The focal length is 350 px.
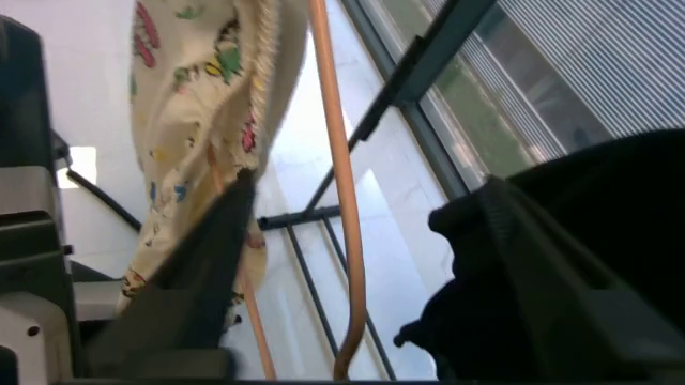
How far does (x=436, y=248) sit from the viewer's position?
4.685ft

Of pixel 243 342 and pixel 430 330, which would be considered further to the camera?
pixel 243 342

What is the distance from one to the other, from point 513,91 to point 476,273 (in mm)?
1124

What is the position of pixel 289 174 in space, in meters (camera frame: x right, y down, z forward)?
(-0.199, -0.072, 1.389)

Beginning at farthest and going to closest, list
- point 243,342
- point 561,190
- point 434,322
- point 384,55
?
point 384,55
point 243,342
point 434,322
point 561,190

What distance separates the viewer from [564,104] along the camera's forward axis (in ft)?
4.033

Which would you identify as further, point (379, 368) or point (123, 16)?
point (123, 16)

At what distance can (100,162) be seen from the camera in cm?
107.4

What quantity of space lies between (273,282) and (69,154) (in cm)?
74.0

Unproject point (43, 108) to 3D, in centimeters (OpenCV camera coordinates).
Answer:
(-31.4, -9.0, 36.2)

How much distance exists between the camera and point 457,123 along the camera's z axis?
1.657 m

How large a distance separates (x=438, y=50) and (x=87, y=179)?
1473mm

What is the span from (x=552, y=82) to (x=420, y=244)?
0.783 metres

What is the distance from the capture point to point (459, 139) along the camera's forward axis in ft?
5.418

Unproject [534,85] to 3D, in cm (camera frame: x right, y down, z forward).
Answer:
(75.4, -41.6, 131.6)

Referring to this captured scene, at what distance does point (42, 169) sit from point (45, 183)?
0.59 inches

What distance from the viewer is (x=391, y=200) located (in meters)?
1.488

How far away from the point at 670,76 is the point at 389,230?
99.1 cm

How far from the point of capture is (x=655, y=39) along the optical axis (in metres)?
1.000

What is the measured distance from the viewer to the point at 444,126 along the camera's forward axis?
1.724 m

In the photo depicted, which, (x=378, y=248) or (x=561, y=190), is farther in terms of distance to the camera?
(x=378, y=248)

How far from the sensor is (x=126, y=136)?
115.6 centimetres

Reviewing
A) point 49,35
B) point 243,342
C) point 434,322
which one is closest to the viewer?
point 434,322
